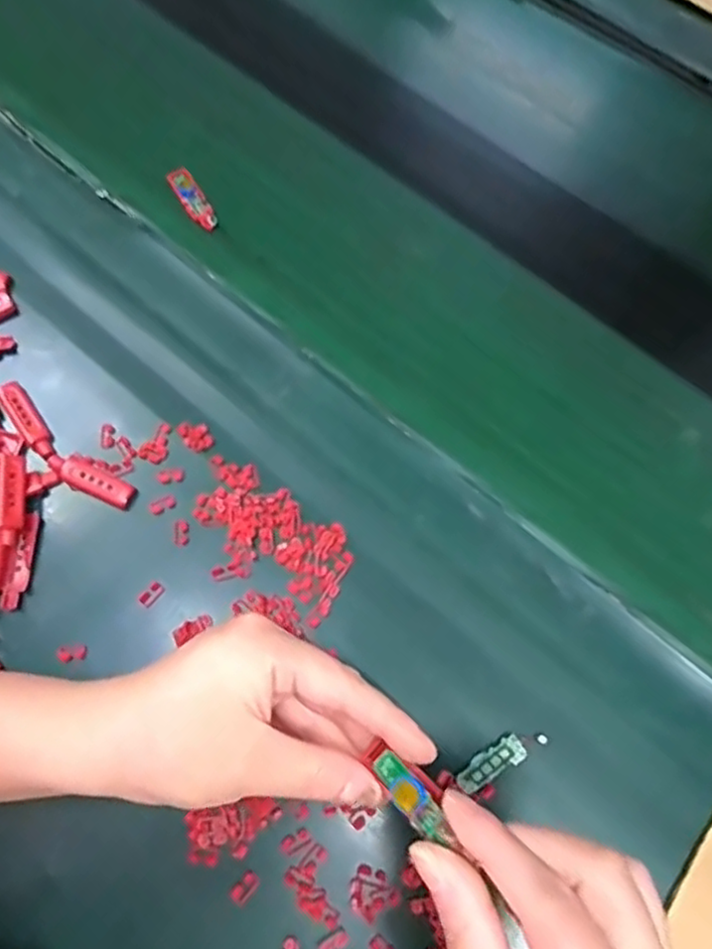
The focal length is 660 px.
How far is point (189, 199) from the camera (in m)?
0.47
